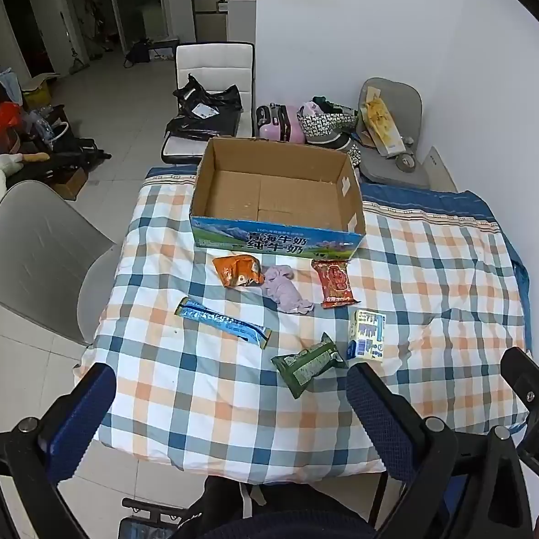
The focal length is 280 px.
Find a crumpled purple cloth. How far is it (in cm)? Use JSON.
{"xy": [284, 288], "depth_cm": 54.9}
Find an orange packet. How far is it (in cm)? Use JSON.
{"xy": [239, 270], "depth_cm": 56.7}
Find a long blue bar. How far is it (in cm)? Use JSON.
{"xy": [223, 322], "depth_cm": 51.8}
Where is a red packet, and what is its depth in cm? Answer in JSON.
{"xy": [335, 282], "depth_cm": 55.5}
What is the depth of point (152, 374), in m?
0.479
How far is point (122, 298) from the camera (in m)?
0.549
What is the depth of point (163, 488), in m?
0.998
